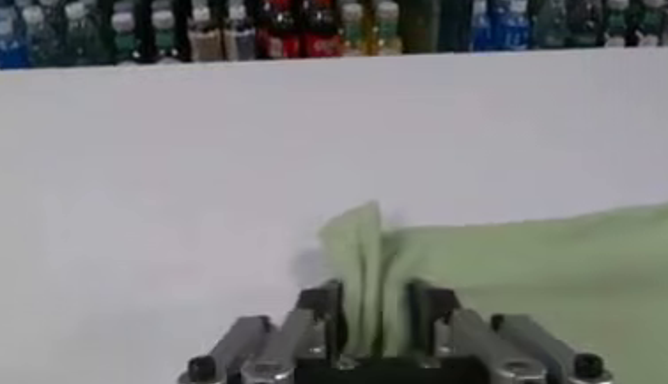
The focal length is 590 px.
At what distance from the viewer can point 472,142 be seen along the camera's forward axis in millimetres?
342

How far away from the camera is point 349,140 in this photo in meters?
0.341

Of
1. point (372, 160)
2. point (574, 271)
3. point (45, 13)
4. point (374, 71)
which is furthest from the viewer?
point (45, 13)

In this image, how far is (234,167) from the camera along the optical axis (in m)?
0.319

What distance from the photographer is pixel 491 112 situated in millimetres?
366

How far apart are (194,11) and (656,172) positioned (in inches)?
38.68

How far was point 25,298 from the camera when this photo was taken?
0.805 ft

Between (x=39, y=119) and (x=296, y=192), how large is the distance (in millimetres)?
169

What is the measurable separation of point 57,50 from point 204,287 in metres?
0.998

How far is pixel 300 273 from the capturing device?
26.3 centimetres

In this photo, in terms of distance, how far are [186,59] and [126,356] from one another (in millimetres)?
996

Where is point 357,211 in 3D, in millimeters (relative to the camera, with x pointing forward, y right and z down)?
(284, 11, 9)

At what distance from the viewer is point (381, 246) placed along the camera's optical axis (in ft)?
0.901

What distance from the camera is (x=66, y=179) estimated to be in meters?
0.305

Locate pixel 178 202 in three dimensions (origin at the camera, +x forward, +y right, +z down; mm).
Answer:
(294, -78, 5)

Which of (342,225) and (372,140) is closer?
(342,225)

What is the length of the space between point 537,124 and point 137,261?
0.243 meters

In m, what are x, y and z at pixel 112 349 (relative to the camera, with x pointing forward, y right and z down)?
(0.228, -0.085, 0.060)

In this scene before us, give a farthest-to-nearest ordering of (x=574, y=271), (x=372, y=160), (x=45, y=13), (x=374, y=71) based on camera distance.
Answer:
(x=45, y=13)
(x=374, y=71)
(x=372, y=160)
(x=574, y=271)

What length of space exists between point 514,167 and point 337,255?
124mm

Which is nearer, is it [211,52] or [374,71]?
[374,71]

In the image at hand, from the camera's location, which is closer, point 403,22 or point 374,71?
point 374,71

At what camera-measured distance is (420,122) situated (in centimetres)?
35.5
